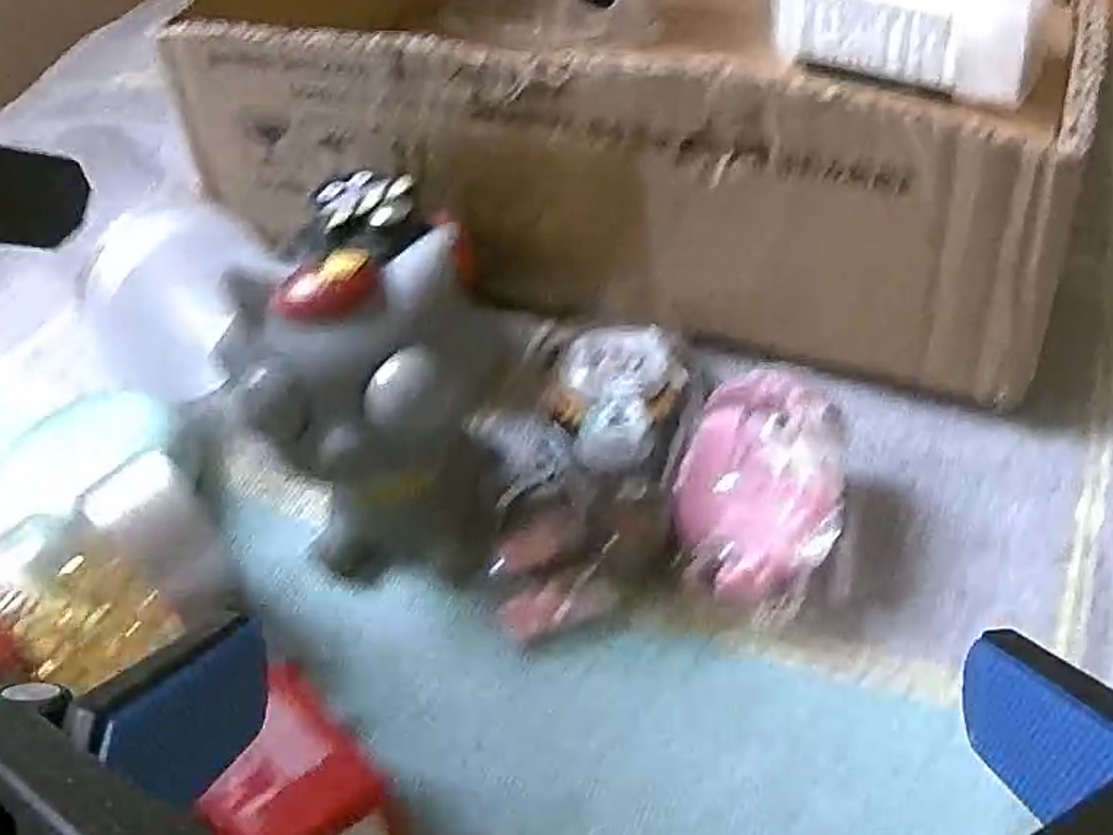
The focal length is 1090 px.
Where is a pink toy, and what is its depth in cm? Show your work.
Position in the image: (757, 493)
Edge pixels: (679, 464), (843, 511)
Span in pixels = sqrt((843 - 679)^2 + (511 - 464)^2) = 171 px
Real span ≈ 3.5 cm
Distance = focal length * real span / span in pixels = 1090 * 3.5 / 171 = 22.3 cm
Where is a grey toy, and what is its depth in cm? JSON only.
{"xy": [361, 361], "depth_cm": 20.1}
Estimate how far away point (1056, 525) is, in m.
0.234
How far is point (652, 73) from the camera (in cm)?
23.1
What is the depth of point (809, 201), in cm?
23.6
